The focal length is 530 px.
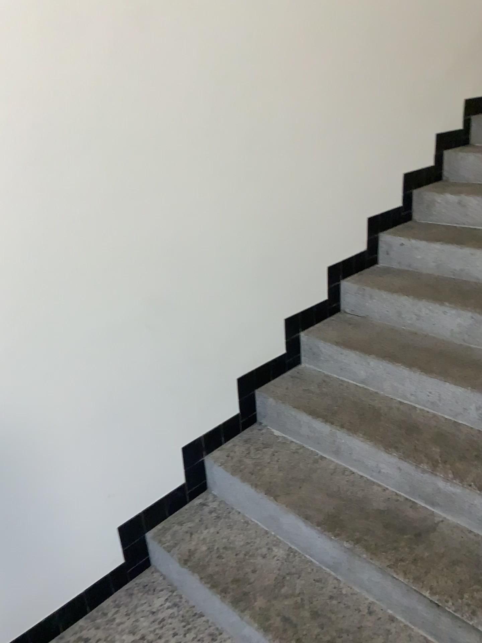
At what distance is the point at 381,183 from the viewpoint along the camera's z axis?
8.29 feet

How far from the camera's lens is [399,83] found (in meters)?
2.43

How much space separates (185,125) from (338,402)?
1.15 m

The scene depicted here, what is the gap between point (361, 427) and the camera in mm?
1896

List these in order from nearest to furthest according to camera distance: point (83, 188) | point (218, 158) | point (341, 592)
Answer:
point (83, 188), point (341, 592), point (218, 158)

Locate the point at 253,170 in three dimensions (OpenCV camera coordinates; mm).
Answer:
(49, -512, 1904)

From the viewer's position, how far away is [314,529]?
1.69m

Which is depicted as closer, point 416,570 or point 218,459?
point 416,570

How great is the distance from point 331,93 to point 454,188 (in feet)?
3.01

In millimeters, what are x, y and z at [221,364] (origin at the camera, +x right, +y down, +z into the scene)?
(-72, 188, 2014)

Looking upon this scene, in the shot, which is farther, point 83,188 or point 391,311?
point 391,311

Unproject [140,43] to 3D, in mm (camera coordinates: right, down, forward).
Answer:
(-275, -752, 1478)

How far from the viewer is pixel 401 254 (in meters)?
2.49

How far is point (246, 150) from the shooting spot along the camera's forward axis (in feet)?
6.09

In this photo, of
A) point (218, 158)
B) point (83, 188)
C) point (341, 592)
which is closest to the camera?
point (83, 188)

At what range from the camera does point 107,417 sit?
5.54 feet

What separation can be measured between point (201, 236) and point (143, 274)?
0.85ft

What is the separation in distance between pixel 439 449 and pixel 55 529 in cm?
124

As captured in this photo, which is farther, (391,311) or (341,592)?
(391,311)

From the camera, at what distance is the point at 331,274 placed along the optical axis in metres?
2.39

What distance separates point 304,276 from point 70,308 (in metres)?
1.07

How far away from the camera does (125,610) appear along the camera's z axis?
5.86 ft

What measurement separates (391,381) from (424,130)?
1.40 m
